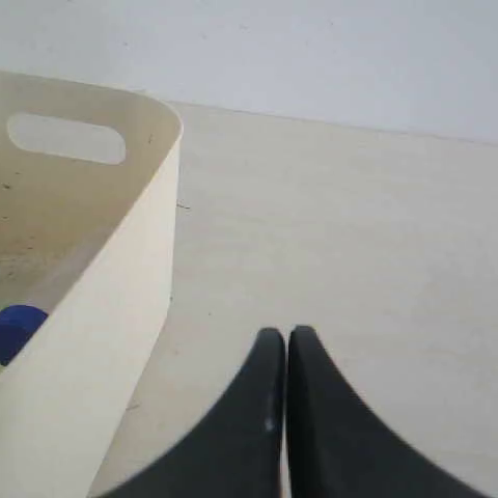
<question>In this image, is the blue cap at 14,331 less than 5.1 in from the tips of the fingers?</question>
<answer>no</answer>
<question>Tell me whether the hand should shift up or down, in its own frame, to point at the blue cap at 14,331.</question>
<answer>down</answer>
